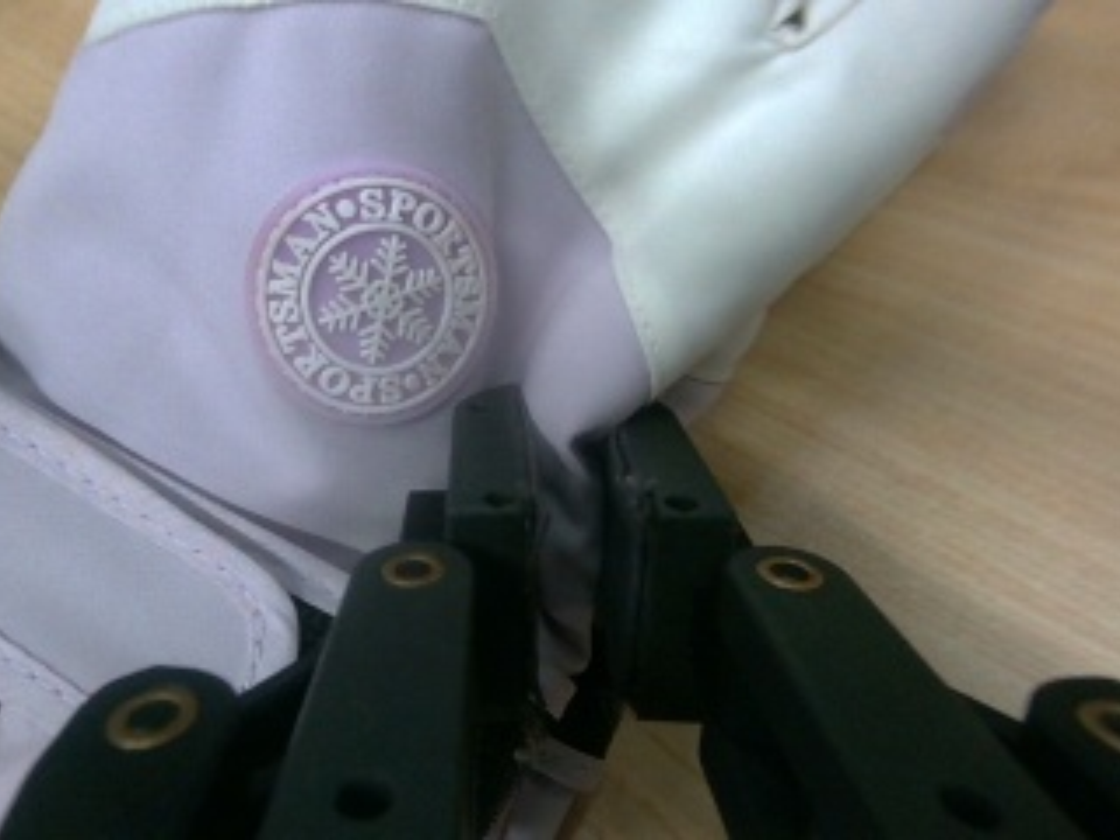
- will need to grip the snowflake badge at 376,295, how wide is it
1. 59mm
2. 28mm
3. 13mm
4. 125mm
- 2
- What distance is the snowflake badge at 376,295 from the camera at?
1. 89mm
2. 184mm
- 1
